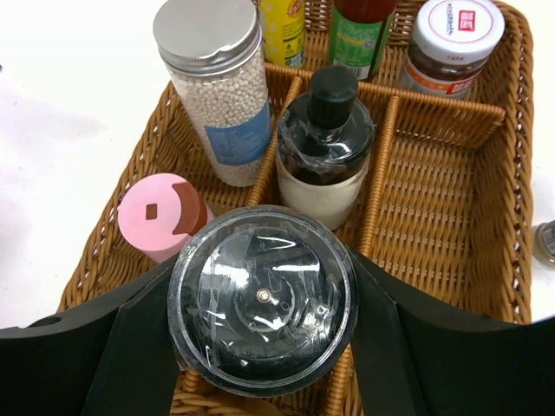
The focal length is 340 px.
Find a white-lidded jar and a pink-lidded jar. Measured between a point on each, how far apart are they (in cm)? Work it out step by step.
White-lidded jar: pixel (209, 39), depth ≈ 17.7 cm
Pink-lidded jar: pixel (162, 211), depth ≈ 18.9 cm
Gap across the image ≈ 9.5 cm
Depth gap = 18.9 - 17.7 = 1.2 cm
Distance = sqrt(gap across the image^2 + depth gap^2) = sqrt(9.5^2 + 1.2^2) = 9.6 cm
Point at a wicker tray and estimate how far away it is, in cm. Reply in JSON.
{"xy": [442, 212], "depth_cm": 29.1}
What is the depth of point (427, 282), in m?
0.27
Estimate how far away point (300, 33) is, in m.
0.30
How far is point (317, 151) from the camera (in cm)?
19.2
